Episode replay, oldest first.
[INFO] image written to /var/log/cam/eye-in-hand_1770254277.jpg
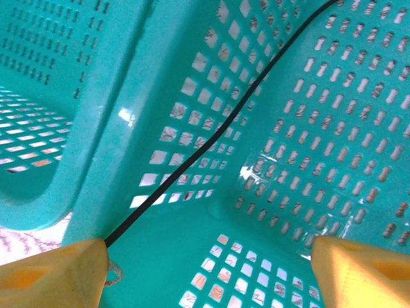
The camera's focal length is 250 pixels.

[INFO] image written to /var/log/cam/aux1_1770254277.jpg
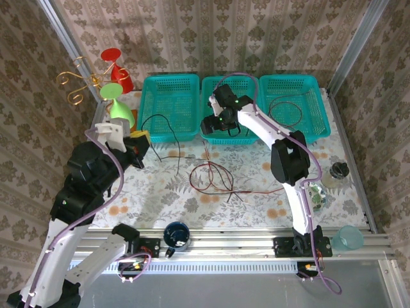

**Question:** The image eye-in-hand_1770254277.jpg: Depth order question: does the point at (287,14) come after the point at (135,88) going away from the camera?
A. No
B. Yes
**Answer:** B

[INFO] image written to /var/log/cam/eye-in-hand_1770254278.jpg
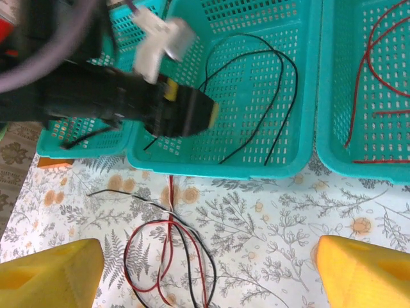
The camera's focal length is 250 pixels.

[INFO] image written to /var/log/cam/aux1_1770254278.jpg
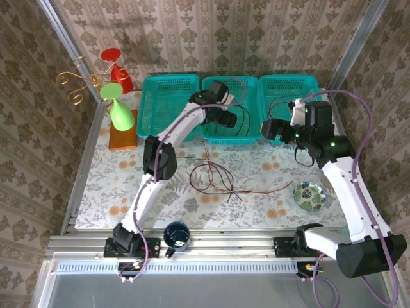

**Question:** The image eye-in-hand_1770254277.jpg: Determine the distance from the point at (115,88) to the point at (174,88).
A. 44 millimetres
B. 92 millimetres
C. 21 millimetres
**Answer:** C

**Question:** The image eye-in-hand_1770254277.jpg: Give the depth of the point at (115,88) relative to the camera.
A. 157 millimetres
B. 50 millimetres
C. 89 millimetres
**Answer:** C

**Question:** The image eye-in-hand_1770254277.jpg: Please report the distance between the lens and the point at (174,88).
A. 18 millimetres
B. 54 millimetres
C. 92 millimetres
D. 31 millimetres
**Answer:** C

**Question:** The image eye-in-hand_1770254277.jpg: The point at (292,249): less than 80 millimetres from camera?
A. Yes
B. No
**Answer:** B

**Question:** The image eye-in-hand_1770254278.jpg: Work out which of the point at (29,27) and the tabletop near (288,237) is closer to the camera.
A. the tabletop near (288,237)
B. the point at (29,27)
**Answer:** B

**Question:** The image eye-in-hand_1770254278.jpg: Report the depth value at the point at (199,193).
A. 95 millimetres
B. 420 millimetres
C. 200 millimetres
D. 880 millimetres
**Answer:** B

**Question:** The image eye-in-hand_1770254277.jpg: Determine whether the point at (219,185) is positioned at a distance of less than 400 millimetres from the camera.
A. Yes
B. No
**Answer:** A

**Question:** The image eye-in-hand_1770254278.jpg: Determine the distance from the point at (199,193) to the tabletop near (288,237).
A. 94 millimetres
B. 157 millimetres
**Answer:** B

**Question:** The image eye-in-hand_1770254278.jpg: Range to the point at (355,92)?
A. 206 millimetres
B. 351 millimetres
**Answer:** B

